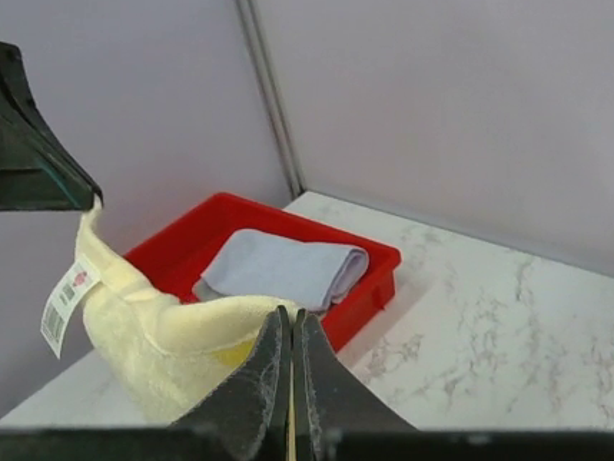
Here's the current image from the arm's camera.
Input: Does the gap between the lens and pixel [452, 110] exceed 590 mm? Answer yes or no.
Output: yes
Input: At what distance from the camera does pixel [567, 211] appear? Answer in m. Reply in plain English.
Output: The distance from the camera to pixel [567, 211] is 0.778 m.
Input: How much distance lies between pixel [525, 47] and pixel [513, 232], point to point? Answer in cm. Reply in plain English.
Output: The vector from pixel [525, 47] to pixel [513, 232] has a length of 28.8 cm.
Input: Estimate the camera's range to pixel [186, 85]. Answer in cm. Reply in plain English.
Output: From the lens, pixel [186, 85] is about 97.6 cm away.
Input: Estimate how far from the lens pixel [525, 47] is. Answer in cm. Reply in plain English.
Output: From where the picture was taken, pixel [525, 47] is about 69.5 cm away.
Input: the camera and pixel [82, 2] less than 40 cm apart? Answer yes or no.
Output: no
